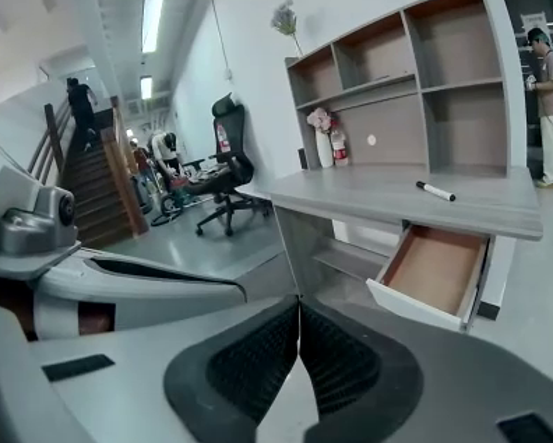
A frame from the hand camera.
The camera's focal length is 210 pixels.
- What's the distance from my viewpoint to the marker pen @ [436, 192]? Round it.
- The marker pen @ [436, 192] sits about 43 cm away.
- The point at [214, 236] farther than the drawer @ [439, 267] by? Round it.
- Approximately 140 cm.
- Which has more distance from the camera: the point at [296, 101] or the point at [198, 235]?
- The point at [198, 235] is more distant.
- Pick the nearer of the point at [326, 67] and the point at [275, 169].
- The point at [326, 67] is the nearer one.
